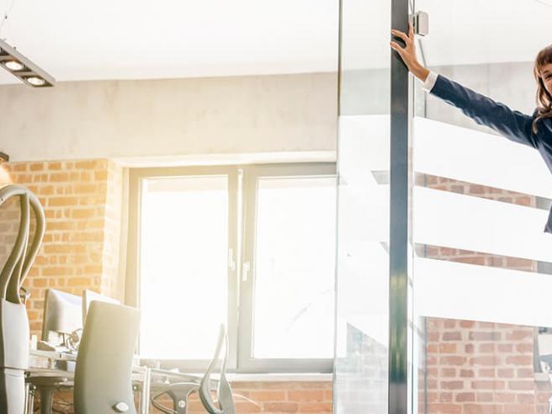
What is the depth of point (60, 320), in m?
5.195
